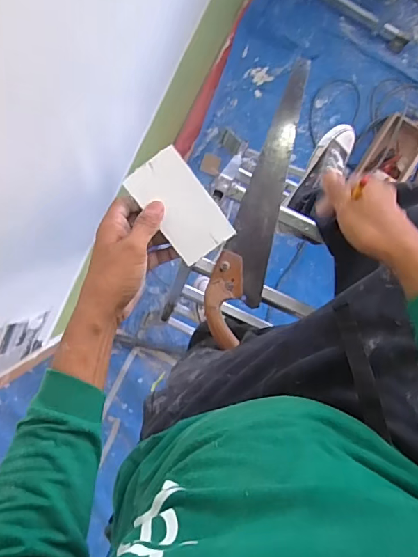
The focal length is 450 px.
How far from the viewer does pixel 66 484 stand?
39.9cm

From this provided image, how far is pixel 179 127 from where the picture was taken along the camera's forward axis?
5.691 ft

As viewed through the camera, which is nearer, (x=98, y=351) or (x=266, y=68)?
(x=98, y=351)

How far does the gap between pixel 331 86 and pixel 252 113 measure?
332mm

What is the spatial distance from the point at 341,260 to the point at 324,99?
1227mm

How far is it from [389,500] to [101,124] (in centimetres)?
95.3

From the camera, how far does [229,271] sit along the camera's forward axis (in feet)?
2.682

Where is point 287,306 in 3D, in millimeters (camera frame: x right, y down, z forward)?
(149, 53, 840)

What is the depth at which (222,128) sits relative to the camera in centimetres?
178.0

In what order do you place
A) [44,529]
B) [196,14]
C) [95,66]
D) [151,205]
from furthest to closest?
1. [196,14]
2. [95,66]
3. [151,205]
4. [44,529]

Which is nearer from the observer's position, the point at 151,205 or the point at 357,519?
the point at 357,519

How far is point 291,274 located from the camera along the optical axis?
72.61 inches

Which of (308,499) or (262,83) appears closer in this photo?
(308,499)

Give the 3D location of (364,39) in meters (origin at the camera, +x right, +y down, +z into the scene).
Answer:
(0.605, -0.932, 1.736)

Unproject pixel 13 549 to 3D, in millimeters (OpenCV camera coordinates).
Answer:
(-157, 217, 358)

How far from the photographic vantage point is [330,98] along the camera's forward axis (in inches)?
69.65

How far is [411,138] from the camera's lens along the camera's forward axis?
172.9 cm

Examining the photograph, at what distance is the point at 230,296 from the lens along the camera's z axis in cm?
81.8

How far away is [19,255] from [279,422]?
700 mm

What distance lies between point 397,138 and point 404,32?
38.4 cm

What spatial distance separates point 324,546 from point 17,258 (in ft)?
2.674

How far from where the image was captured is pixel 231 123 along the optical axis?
1.772m

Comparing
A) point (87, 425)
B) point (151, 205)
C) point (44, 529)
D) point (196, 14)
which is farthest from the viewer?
point (196, 14)
